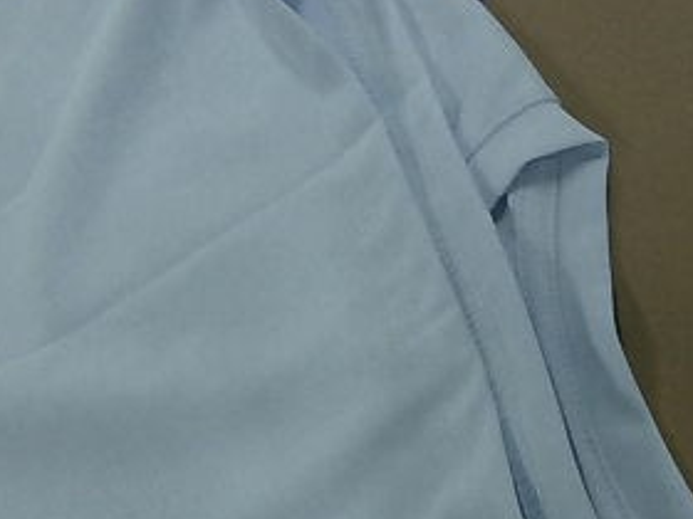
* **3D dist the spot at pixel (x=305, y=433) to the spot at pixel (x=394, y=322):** 4 cm
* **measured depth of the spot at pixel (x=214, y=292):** 35 cm
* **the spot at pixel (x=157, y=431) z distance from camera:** 35 cm
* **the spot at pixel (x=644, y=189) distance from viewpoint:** 29 cm
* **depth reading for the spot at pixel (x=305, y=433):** 32 cm
